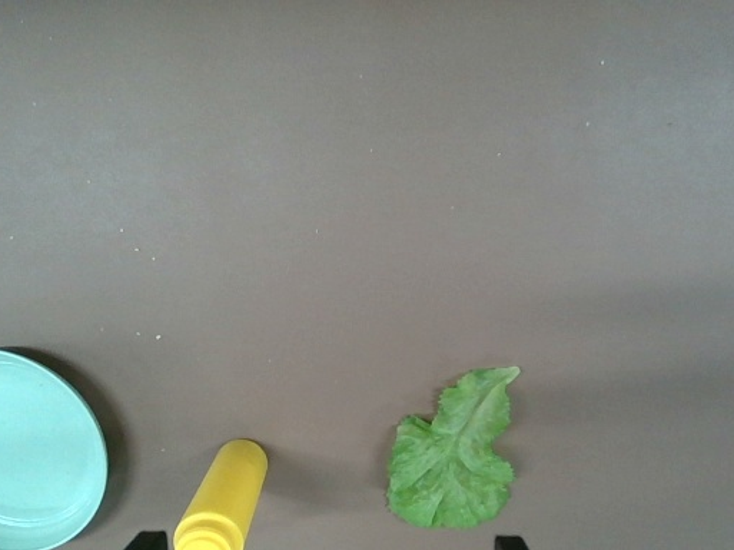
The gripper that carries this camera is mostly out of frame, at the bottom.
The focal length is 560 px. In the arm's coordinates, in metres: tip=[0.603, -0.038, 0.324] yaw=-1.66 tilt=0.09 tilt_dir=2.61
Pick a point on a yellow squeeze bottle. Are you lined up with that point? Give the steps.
Yellow squeeze bottle: at (212, 530)
Where the gripper would land: (370, 340)
Gap right in the image ≈ -0.100 m
Gap up in the image ≈ -0.095 m
Image right, in the arm's axes = (cos(yaw), sin(yaw)) = (cos(-1.66), sin(-1.66)) = (-0.089, -0.996)
Image up, in the arm's axes = (-sin(yaw), cos(yaw)) = (0.996, -0.089)
Move = gap right × image right + gap up × image up = -0.100 × (-0.089, -0.996) + (-0.095) × (0.996, -0.089) = (-0.086, 0.108) m
Target = tip + move = (0.603, -0.038) + (-0.086, 0.108) = (0.517, 0.070) m
Distance to move = √((-0.086)² + 0.108²) = 0.138 m
Lined up (within 0.02 m)? 0.138 ≥ 0.02, so no
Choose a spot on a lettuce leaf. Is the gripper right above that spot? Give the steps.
Lettuce leaf: at (449, 480)
Where the gripper would land: (370, 340)
Gap right in the image ≈ 0.070 m
Gap up in the image ≈ -0.128 m
Image right, in the arm's axes = (cos(yaw), sin(yaw)) = (cos(-1.66), sin(-1.66)) = (-0.089, -0.996)
Image up, in the arm's axes = (-sin(yaw), cos(yaw)) = (0.996, -0.089)
Move = gap right × image right + gap up × image up = 0.070 × (-0.089, -0.996) + (-0.128) × (0.996, -0.089) = (-0.134, -0.058) m
Target = tip + move = (0.603, -0.038) + (-0.134, -0.058) = (0.469, -0.096) m
Distance to move = √((-0.134)² + (-0.058)²) = 0.146 m
Lined up (within 0.02 m)? 0.146 ≥ 0.02, so no
